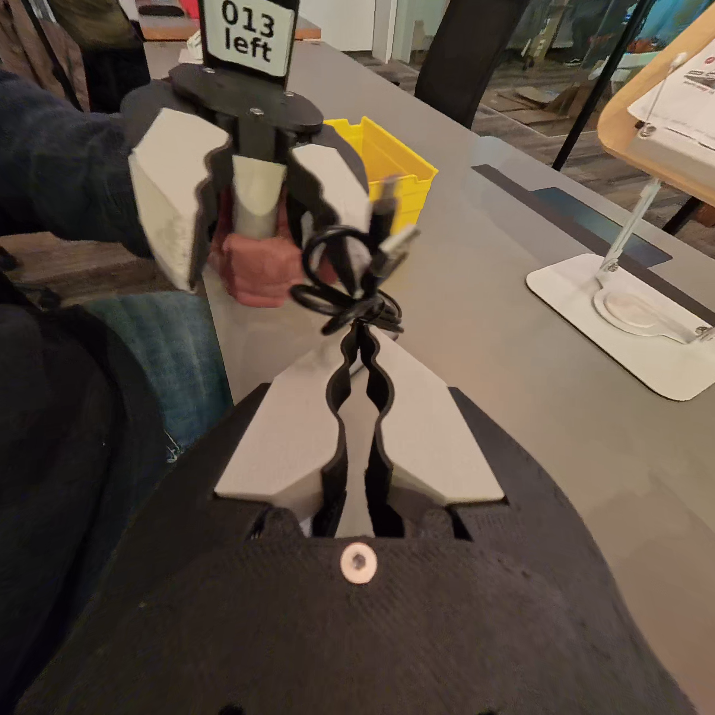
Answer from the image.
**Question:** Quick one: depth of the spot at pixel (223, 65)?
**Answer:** From the viewpoint of this photo, the spot at pixel (223, 65) is 0.161 meters away.

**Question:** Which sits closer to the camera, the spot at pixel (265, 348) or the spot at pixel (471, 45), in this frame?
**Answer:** Weighing the spot at pixel (265, 348) against the spot at pixel (471, 45) for camera distance, the nearer is the spot at pixel (265, 348).

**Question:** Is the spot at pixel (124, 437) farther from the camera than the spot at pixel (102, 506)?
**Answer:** yes

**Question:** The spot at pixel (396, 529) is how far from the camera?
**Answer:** Along the camera's viewing axis, the spot at pixel (396, 529) is 0.235 meters out.

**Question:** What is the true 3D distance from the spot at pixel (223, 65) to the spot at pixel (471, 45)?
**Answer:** The distance of the spot at pixel (223, 65) from the spot at pixel (471, 45) is about 1.354 meters.

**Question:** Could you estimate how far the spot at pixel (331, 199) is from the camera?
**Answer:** The estimated depth of the spot at pixel (331, 199) from the camera is 0.123 meters.

